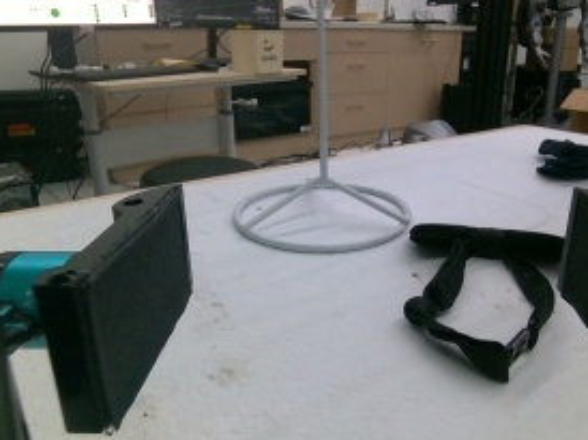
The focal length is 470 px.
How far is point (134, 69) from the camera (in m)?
1.502
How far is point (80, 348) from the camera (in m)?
0.064
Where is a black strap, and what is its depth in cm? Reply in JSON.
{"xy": [490, 243], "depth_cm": 29.1}
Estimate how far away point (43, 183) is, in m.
2.473
